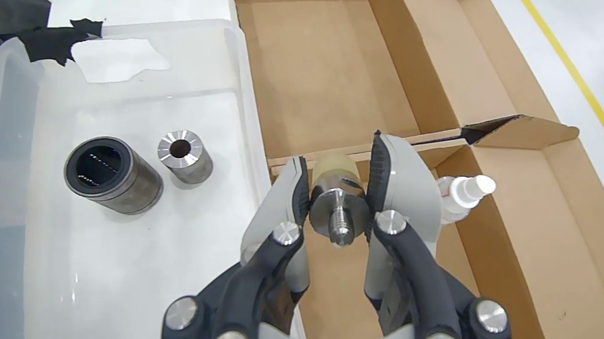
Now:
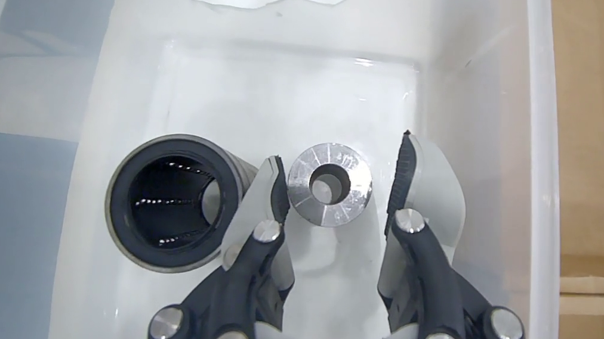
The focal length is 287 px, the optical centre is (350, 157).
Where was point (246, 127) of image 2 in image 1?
[136, 146]
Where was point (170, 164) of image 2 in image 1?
[93, 155]
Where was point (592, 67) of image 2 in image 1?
[340, 68]
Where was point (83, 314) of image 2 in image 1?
[48, 281]
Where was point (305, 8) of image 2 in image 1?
[154, 74]
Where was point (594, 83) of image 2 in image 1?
[343, 76]
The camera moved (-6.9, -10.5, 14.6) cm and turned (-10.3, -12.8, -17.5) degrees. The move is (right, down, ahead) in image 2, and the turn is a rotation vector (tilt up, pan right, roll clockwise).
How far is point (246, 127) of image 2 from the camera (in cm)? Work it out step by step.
Match in image 1: (136, 146)
Lens distortion: small
Without the rotation = (136, 146) rotated by (10.3, 12.8, 17.5) degrees = (235, 49)
Disparity in y = 49 - 127 = -78 px
Pixels from centre = 49 - 157 = -108 px
Depth = (focal length · move down - pixels from centre · move ahead) / disparity = (287 · (-10.5) - (-108) · 14.6) / (-78) = (-3013.5 - (-1576.8)) / (-78) = -1436.7 / (-78) = 18.4 cm
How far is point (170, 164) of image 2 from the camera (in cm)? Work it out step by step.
Match in image 1: (93, 155)
Lens distortion: too large to triangulate
Depth by eye ≈ 11.7 cm
